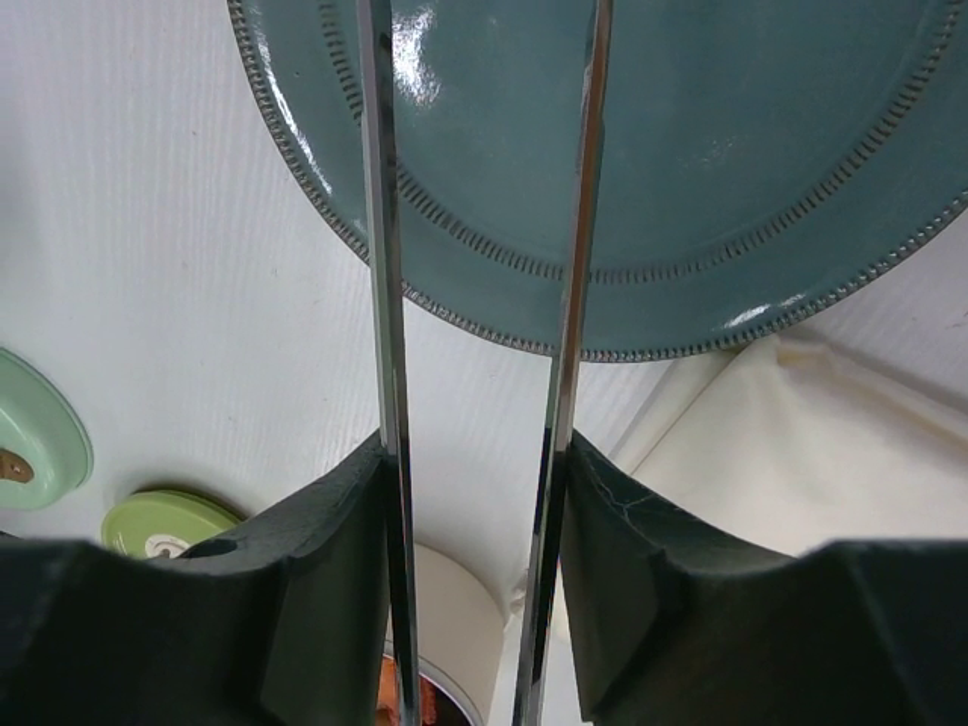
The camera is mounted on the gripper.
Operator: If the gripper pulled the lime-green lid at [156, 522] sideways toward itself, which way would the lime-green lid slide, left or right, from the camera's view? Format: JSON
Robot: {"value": "right"}
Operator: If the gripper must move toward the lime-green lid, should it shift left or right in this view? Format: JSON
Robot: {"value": "left"}
